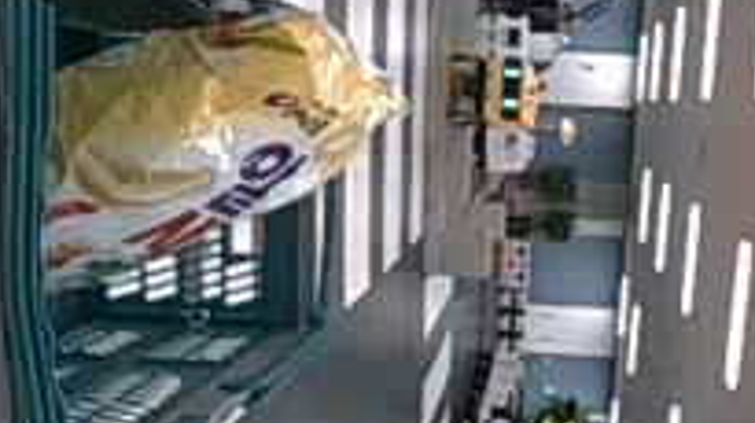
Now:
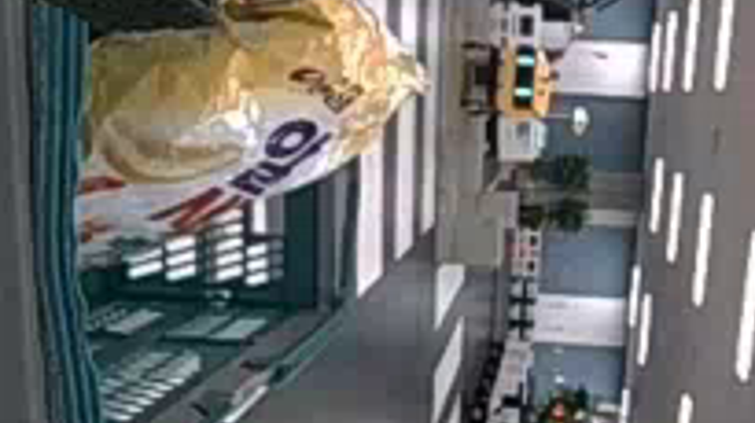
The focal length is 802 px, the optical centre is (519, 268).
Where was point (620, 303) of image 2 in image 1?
[609, 313]
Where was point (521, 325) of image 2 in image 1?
[510, 336]
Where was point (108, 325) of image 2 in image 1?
[85, 347]
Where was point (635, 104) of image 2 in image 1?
[622, 115]
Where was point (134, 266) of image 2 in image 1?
[112, 287]
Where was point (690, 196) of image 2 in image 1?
[677, 206]
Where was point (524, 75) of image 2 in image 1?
[512, 86]
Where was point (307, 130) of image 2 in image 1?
[283, 153]
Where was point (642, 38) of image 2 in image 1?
[629, 49]
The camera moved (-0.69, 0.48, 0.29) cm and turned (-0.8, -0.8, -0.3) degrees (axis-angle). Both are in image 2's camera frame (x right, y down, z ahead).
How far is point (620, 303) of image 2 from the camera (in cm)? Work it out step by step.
Match in image 1: (609, 313)
Lens distortion: small
With the camera's turn undone = (609, 313) rotated by (0.8, 0.8, 0.3) degrees = (620, 302)
Disparity in y = 302 - 303 = -1 px, too small to triangulate
Depth ≈ 1022.9 cm
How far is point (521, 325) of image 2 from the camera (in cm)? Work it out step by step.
Match in image 1: (510, 336)
Lens distortion: small
With the camera's turn undone = (510, 336) rotated by (0.8, 0.8, 0.3) degrees = (521, 325)
Disparity in x = 521 - 521 = 0 px, too small to triangulate
Depth ≈ 1043.5 cm
